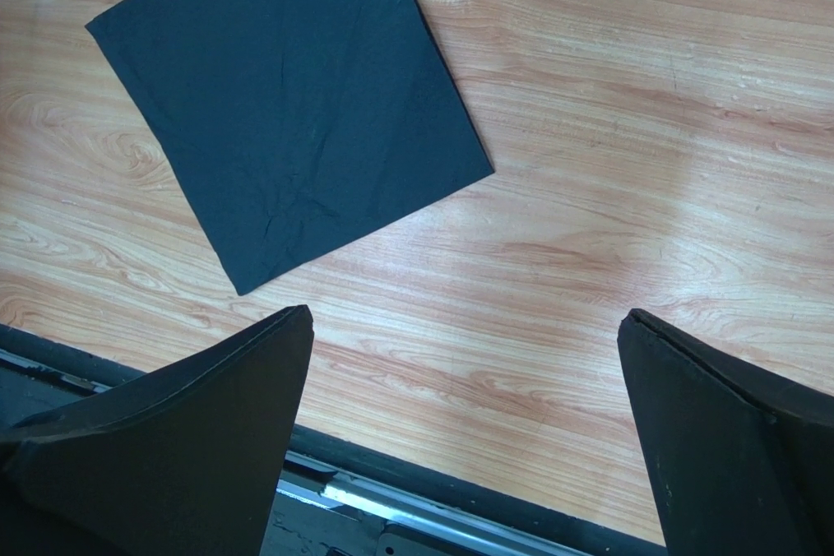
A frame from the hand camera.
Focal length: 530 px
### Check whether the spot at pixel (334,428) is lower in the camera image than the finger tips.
yes

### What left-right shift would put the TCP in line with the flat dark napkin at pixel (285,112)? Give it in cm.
left: 11.0 centimeters

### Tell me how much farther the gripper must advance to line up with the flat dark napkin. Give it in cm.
19.5 centimeters

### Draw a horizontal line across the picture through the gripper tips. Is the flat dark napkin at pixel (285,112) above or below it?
above

